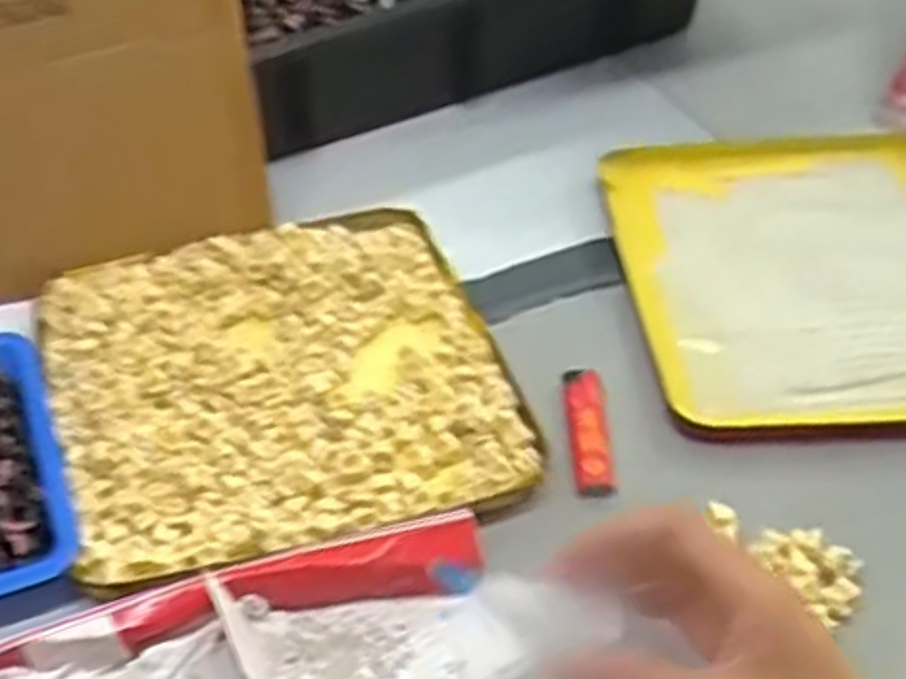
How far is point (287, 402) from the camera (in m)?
0.582
